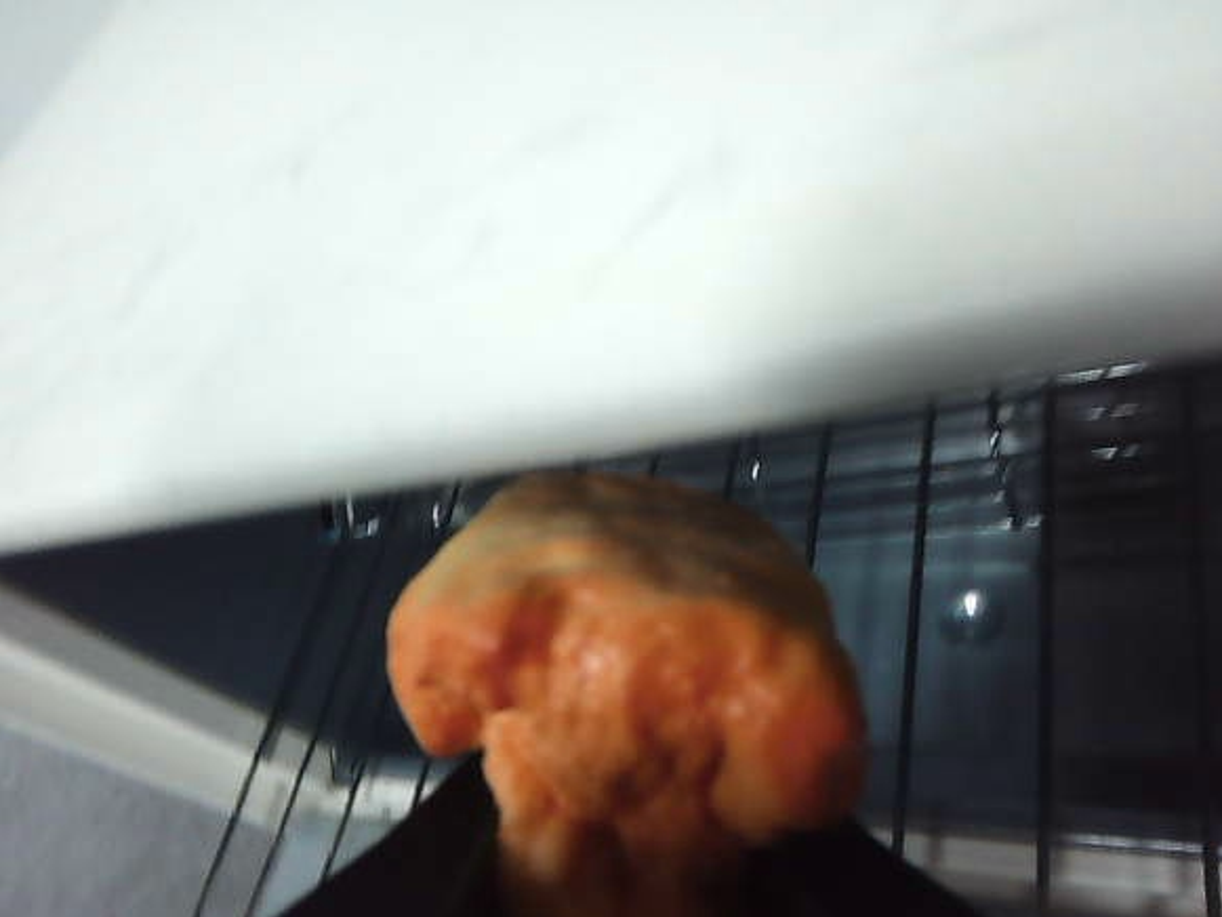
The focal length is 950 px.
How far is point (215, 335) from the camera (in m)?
0.10
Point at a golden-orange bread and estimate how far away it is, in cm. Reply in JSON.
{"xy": [619, 636], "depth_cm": 7.8}
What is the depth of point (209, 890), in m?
0.36
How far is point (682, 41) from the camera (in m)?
0.08
